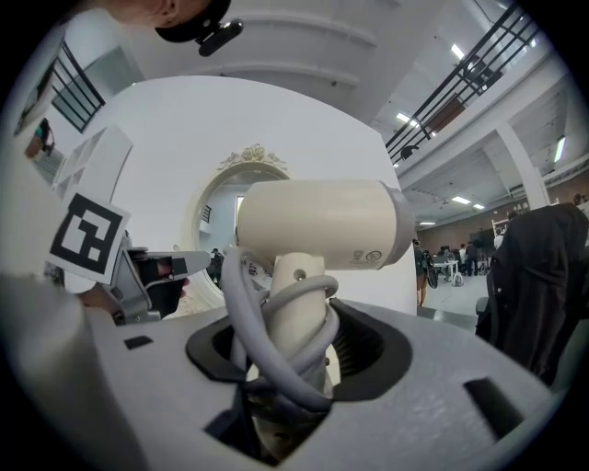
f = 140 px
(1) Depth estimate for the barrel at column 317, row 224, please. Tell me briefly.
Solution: From the viewpoint of this photo, the barrel at column 317, row 224 is 9.2 centimetres away.
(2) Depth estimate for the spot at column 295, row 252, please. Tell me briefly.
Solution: From the viewpoint of this photo, the spot at column 295, row 252 is 9.7 centimetres away.
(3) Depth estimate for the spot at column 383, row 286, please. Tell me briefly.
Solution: From the viewpoint of this photo, the spot at column 383, row 286 is 58.4 centimetres away.
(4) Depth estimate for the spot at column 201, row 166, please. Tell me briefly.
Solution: From the viewpoint of this photo, the spot at column 201, row 166 is 52.2 centimetres away.
